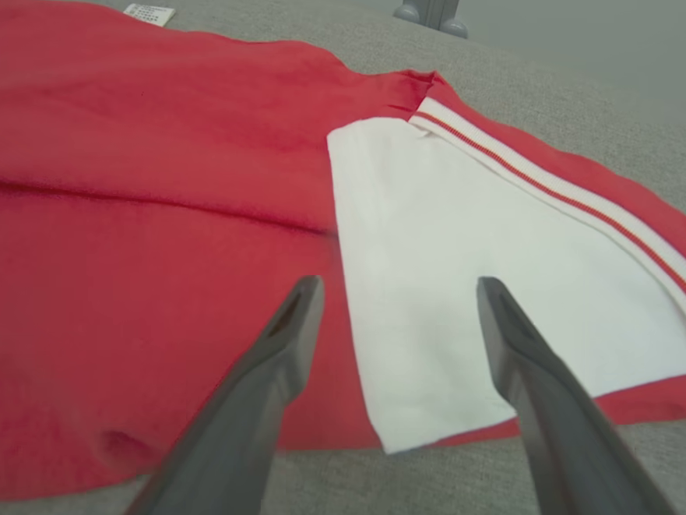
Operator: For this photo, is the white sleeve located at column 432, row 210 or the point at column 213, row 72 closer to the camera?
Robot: The white sleeve located at column 432, row 210
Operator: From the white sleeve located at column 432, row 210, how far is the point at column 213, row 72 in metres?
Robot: 0.121 metres
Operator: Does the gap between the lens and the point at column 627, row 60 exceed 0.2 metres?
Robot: Yes
